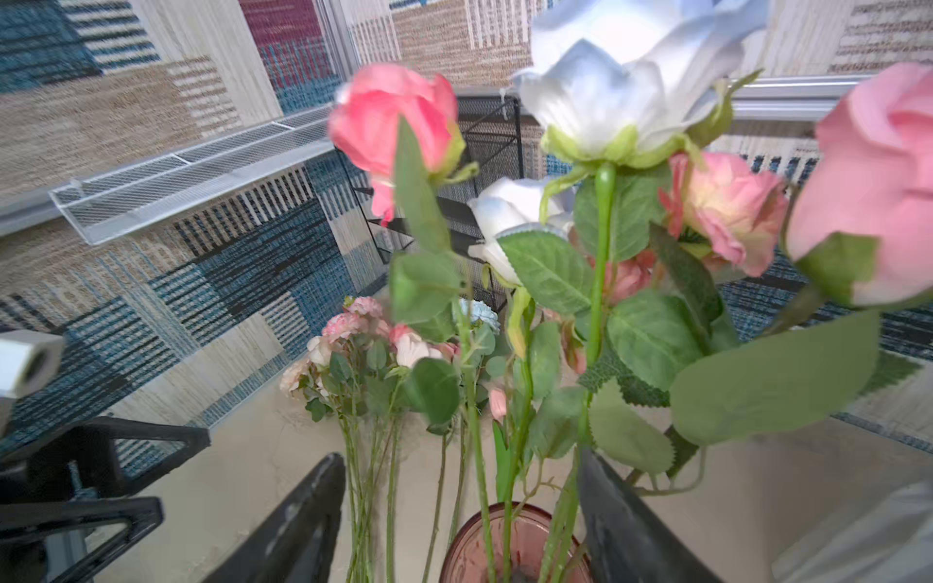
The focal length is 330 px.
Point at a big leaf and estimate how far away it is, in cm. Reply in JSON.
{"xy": [555, 272], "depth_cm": 16.0}
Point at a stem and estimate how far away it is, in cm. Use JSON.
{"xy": [432, 541], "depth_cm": 41.1}
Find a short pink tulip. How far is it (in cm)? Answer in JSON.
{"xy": [843, 193], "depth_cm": 9.1}
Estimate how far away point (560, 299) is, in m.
0.162
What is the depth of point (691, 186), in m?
0.135
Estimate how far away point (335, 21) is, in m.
0.626
